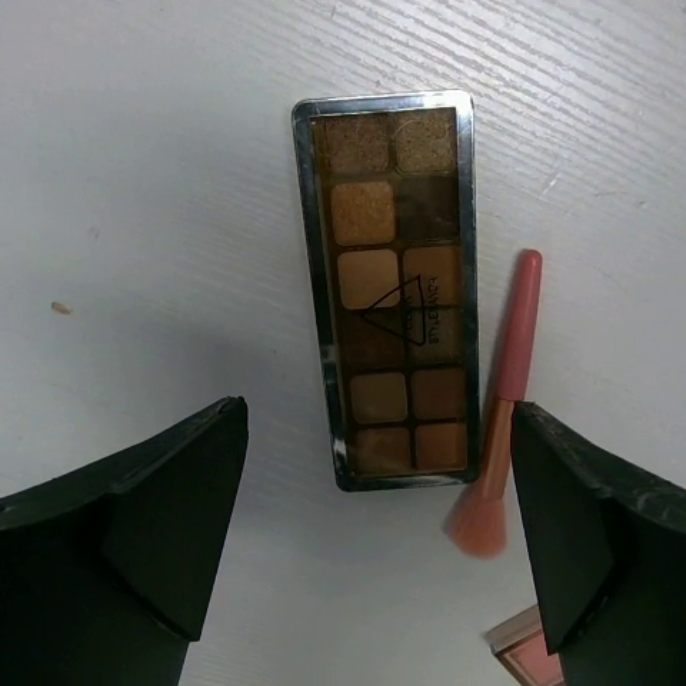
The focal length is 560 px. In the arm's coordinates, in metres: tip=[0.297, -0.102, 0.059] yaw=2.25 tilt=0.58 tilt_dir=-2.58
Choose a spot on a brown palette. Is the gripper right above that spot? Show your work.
Brown palette: pixel (390, 350)
Spot straight below the gripper: (372, 359)
Offset right in the image ~ 0.007 m
Offset up in the image ~ 0.004 m
Image right, in the arm's axes = (cos(yaw), sin(yaw)) = (cos(2.25), sin(2.25)) = (-0.628, 0.778)
Image up, in the arm's axes = (-sin(yaw), cos(yaw)) = (-0.778, -0.628)
Move = offset right * image right + offset up * image up = 0.007 * (-0.628, 0.778) + 0.004 * (-0.778, -0.628) = (-0.008, 0.003) m
New position = tip + move = (0.297, -0.102) + (-0.008, 0.003) = (0.289, -0.099) m
Distance to move = sqrt((-0.008)**2 + 0.003**2) = 0.009 m
Lined up (within 0.02 m)? 0.009 < 0.02, so yes
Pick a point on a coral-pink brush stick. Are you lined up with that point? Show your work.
Coral-pink brush stick: pixel (500, 415)
Spot straight below the gripper: (372, 359)
Offset right in the image ~ 0.046 m
Offset up in the image ~ -0.020 m
Image right, in the arm's axes = (cos(yaw), sin(yaw)) = (cos(2.25), sin(2.25)) = (-0.628, 0.778)
Image up, in the arm's axes = (-sin(yaw), cos(yaw)) = (-0.778, -0.628)
Move = offset right * image right + offset up * image up = 0.046 * (-0.628, 0.778) + (-0.020) * (-0.778, -0.628) = (-0.013, 0.048) m
New position = tip + move = (0.297, -0.102) + (-0.013, 0.048) = (0.284, -0.054) m
Distance to move = sqrt((-0.013)**2 + 0.048**2) = 0.050 m
Lined up (within 0.02 m)? 0.050 >= 0.02, so no
